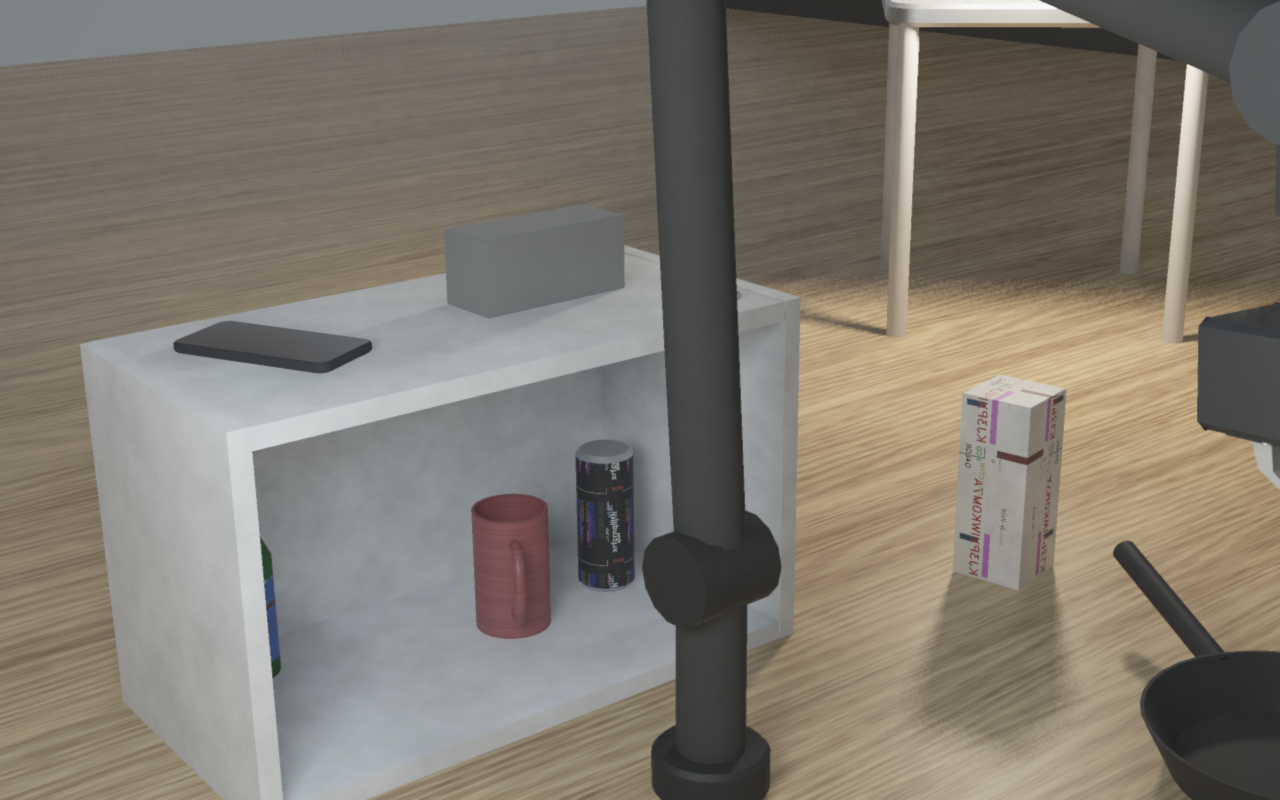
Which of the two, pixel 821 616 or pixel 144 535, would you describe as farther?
pixel 821 616

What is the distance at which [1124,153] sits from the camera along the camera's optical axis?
367.8 cm

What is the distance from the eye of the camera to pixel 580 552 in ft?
5.191

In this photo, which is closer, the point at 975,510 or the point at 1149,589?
the point at 1149,589

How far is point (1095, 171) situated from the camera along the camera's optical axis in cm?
349.7

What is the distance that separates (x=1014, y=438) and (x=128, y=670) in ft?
2.648

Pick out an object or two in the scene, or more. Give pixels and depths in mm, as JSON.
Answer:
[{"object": "mug", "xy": [511, 565], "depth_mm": 1472}, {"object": "phone", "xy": [273, 346], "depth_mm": 1291}]

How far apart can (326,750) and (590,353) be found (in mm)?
368

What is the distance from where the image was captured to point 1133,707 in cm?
140.4

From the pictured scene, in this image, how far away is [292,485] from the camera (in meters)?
1.479

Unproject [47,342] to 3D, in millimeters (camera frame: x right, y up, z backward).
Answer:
(-840, 82, -2420)

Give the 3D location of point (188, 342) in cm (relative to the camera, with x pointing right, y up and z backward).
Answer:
(-34.5, 4.4, -130.3)

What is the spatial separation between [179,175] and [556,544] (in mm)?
2152

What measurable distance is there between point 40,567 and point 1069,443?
1.142 meters

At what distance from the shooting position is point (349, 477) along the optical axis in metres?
1.513

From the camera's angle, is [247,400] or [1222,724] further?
[1222,724]

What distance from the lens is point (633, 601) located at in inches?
61.58

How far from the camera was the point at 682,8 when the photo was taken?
1.104 meters
